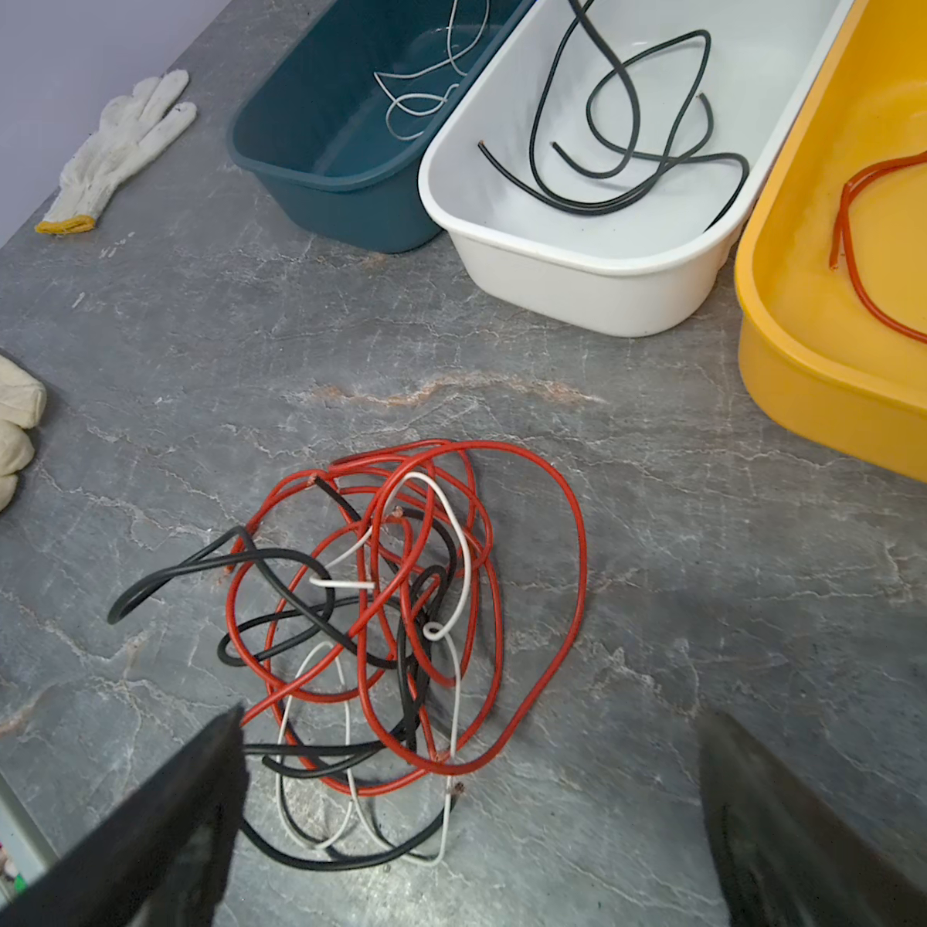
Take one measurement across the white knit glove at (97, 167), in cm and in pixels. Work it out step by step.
True size ≈ 21.5 cm
Edges: (39, 231), (186, 73)
Apparent size = √((186 − 39)² + (231 − 73)²) = 216 px
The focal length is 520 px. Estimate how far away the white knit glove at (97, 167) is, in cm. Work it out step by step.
Distance from the camera = focal length × true size ÷ apparent size = 520 × 21.5 ÷ 216 = 51.8 cm
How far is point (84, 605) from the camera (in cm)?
29.7
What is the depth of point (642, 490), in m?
0.238
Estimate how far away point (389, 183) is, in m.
0.287
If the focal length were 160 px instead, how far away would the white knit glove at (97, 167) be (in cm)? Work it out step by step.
Distance from the camera = focal length × true size ÷ apparent size = 160 × 21.5 ÷ 216 = 15.9 cm
